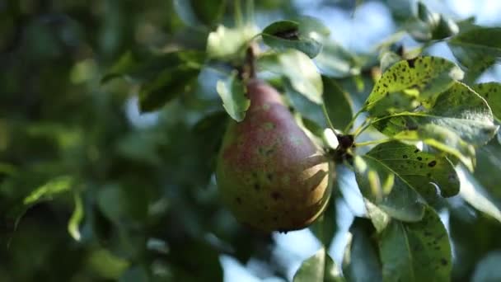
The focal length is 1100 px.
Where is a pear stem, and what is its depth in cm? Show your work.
Pixel: (250, 63)
Edges: (249, 78), (250, 44)
Size in pixels = sqrt((250 - 249)^2 + (78 - 44)^2) = 34 px
Actual size ≈ 2.2 cm
Depth = focal length * actual size / size in pixels = 1100 * 2.2 / 34 = 71.2 cm
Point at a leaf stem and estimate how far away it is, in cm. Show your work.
Pixel: (374, 142)
Edges: (355, 144), (394, 138)
Size in pixels = sqrt((394 - 355)^2 + (144 - 138)^2) = 39 px
Actual size ≈ 2.2 cm
Depth = focal length * actual size / size in pixels = 1100 * 2.2 / 39 = 62.1 cm
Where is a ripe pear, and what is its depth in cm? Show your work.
Pixel: (272, 166)
Edges: (249, 82), (288, 229)
Size in pixels = sqrt((288 - 249)^2 + (229 - 82)^2) = 152 px
Actual size ≈ 8.7 cm
Depth = focal length * actual size / size in pixels = 1100 * 8.7 / 152 = 63.0 cm
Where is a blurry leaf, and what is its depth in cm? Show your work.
Pixel: (449, 117)
Edges: (375, 124), (492, 115)
Size in pixels = sqrt((492 - 375)^2 + (124 - 115)^2) = 117 px
Actual size ≈ 6.3 cm
Depth = focal length * actual size / size in pixels = 1100 * 6.3 / 117 = 59.2 cm
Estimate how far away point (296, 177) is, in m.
0.62
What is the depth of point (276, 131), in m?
0.64
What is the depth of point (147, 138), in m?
0.95
